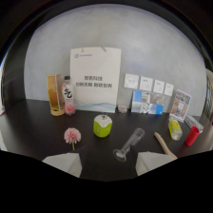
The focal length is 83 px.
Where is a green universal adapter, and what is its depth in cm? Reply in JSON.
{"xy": [102, 125], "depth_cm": 26.6}
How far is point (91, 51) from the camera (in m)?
0.320
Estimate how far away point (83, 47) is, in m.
0.309
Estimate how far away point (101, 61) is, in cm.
34.5
